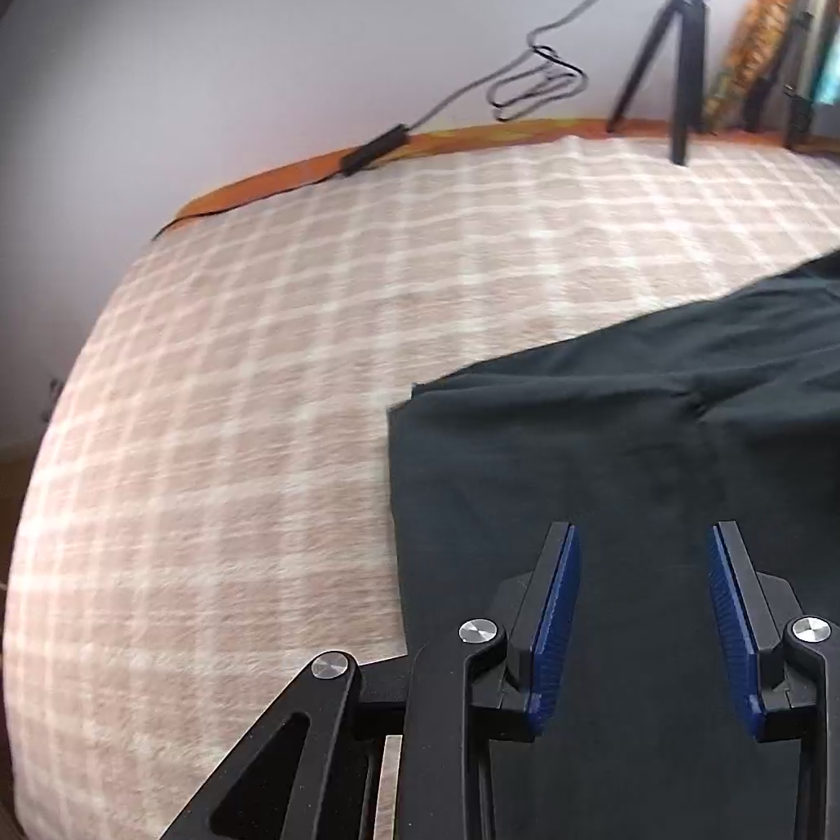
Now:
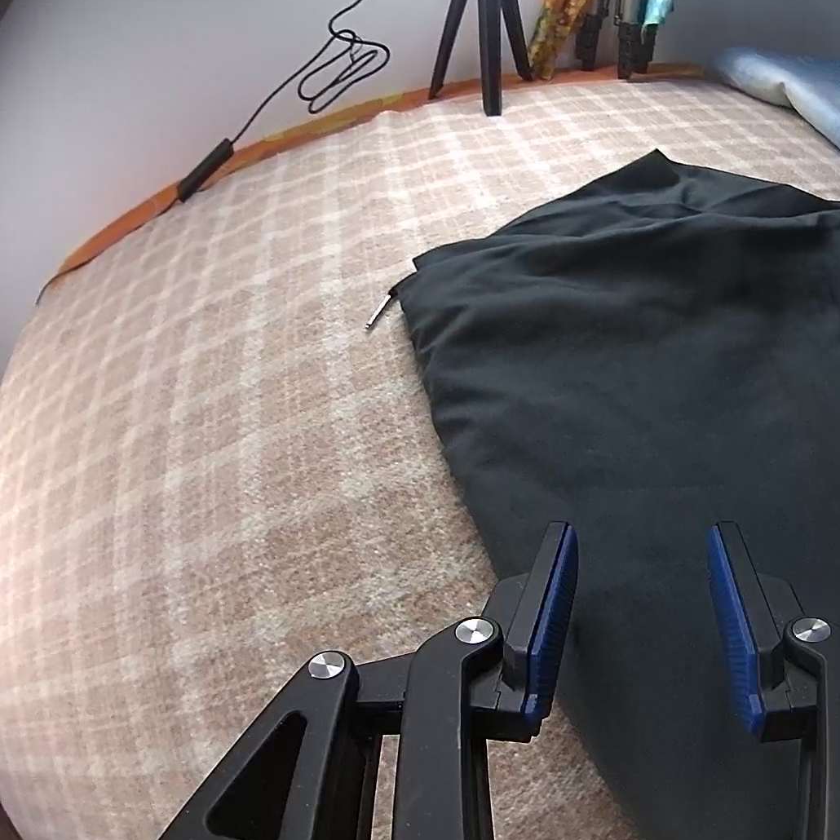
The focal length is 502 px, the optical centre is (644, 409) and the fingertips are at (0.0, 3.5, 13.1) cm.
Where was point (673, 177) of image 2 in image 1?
out of view
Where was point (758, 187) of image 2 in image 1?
out of view
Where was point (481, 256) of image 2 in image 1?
[720, 321]
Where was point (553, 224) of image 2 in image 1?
[776, 300]
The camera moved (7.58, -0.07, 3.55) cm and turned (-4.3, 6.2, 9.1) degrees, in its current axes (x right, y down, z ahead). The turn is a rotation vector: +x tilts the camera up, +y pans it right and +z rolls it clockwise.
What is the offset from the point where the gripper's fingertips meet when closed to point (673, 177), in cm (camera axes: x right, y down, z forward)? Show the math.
Match in image 1: out of view, so can't triangulate
Depth: about 26.2 cm
Right of the camera: about 1.6 cm
Down from the camera: about -13.1 cm
Offset = (right, down, depth) - fingertips = (1.6, -13.1, 26.2) - (0.0, 3.5, 13.1) = (1.6, -16.6, 13.1) cm
Is that point where the fingertips would close? no
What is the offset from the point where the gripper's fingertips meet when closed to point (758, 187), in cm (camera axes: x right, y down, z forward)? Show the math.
Match in image 1: out of view, so can't triangulate
Depth: about 24.9 cm
Right of the camera: about 6.2 cm
Down from the camera: about -12.0 cm
Offset = (right, down, depth) - fingertips = (6.2, -12.0, 24.9) - (0.0, 3.5, 13.1) = (6.2, -15.5, 11.8) cm
Is that point where the fingertips would close? no
